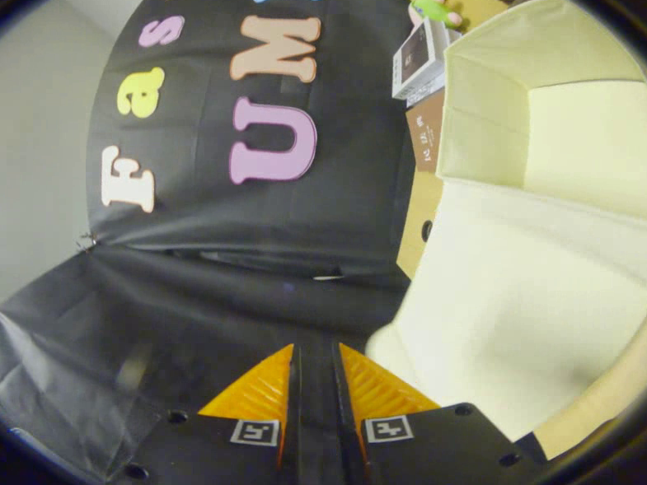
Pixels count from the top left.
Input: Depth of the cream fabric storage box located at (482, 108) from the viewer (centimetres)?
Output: 25.1 centimetres
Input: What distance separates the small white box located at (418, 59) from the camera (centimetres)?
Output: 42.4 centimetres
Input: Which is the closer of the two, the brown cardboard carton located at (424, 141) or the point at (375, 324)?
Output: the brown cardboard carton located at (424, 141)
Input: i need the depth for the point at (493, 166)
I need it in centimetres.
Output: 27.9 centimetres
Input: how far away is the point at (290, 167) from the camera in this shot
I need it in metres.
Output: 0.865 metres
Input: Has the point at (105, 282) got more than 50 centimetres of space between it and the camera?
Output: yes
